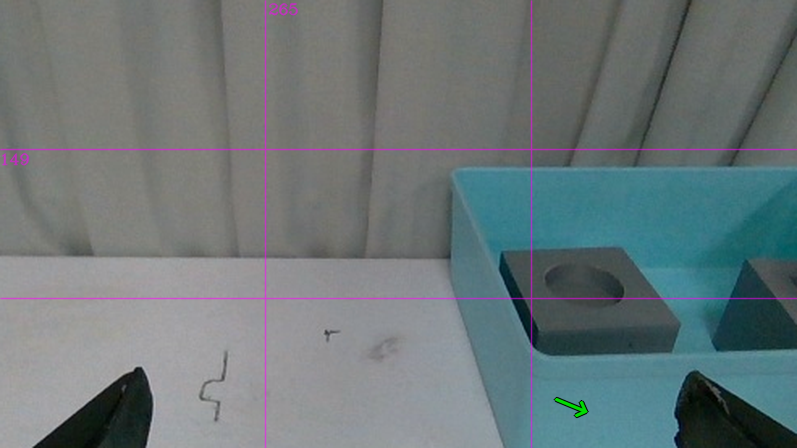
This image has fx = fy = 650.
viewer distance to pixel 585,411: 0.358 m.
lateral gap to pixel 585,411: 0.127 m right.
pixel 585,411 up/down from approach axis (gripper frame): 0.191 m down.
